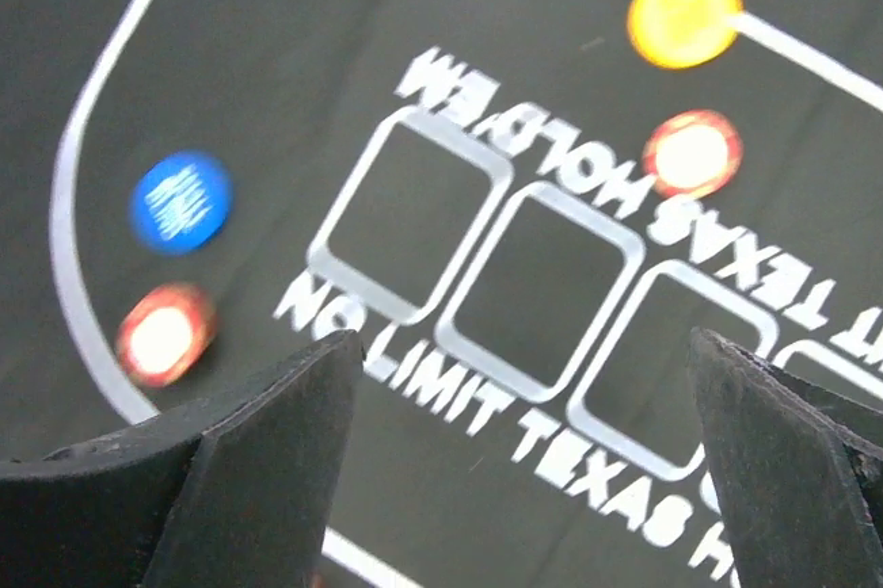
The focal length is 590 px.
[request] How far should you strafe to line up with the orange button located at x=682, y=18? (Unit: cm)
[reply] 8.2 cm right
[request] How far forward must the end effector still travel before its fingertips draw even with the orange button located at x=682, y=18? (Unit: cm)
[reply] 21.5 cm
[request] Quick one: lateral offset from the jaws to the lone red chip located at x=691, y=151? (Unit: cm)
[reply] 8.3 cm right
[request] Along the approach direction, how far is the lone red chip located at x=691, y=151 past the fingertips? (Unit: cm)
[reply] 15.7 cm
